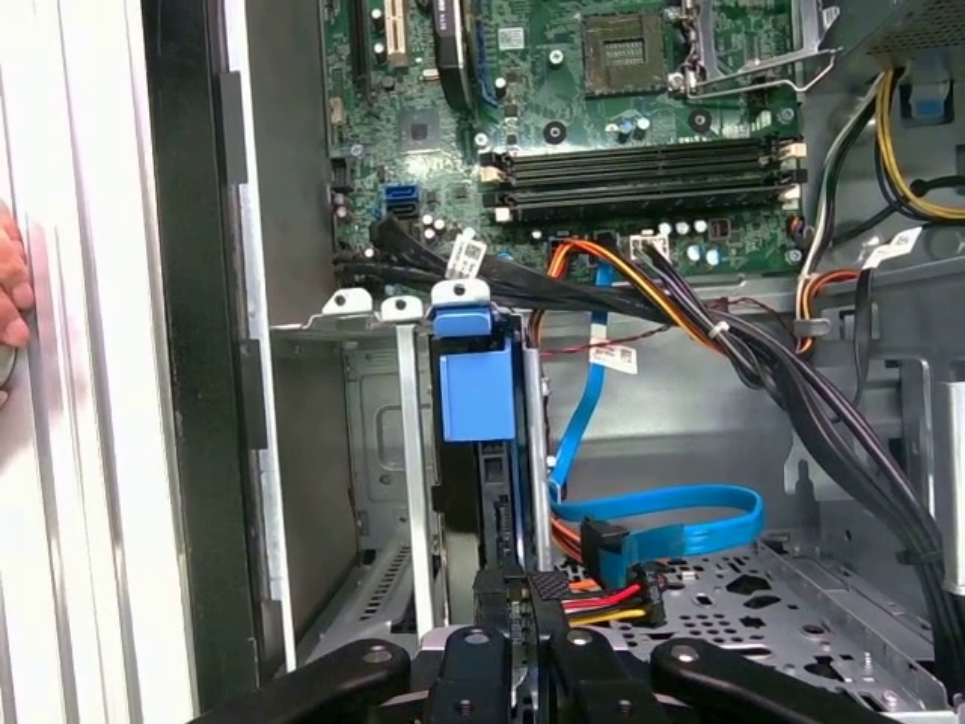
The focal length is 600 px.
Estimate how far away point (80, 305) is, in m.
0.352
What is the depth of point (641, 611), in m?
0.181
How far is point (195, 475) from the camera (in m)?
0.168
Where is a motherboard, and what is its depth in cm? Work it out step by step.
Position in the image: (531, 124)
Opposite edges: (329, 138), (799, 138)
Apparent size = 799 - 329 = 470 px
Real size ≈ 24.3 cm
Depth = focal length * real size / apparent size = 600 * 24.3 / 470 = 31.0 cm
